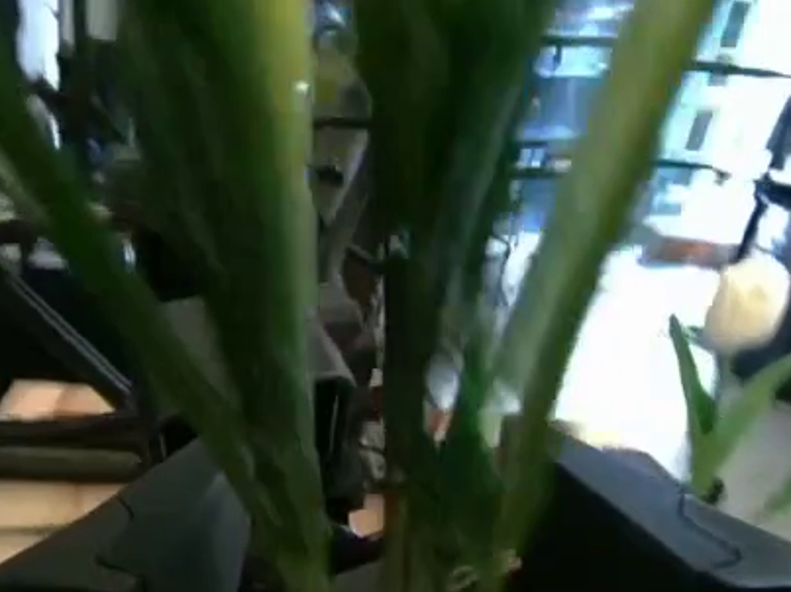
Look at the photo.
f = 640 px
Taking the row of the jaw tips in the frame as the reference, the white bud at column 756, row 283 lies above it.
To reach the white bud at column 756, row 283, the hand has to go right.
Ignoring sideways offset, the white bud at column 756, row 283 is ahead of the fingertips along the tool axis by 18.4 centimetres.
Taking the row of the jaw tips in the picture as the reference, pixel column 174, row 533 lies below it.
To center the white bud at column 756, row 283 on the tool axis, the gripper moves 18.4 centimetres to the right and 2.2 centimetres down.
